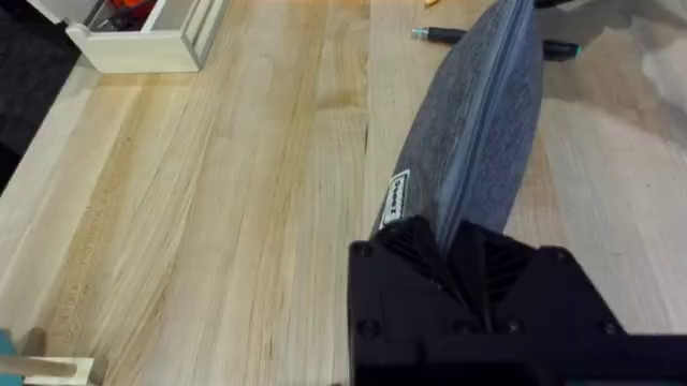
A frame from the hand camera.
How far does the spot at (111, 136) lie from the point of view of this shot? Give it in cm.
The spot at (111, 136) sits about 35.6 centimeters away.
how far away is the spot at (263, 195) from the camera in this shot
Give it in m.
Close to 0.305 meters.
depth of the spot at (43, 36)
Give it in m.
Approximately 1.983 meters.
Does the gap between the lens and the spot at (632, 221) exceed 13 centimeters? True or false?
true
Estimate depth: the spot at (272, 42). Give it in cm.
That's 39.6 centimeters.
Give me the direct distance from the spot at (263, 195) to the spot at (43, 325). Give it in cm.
~17.6 centimeters
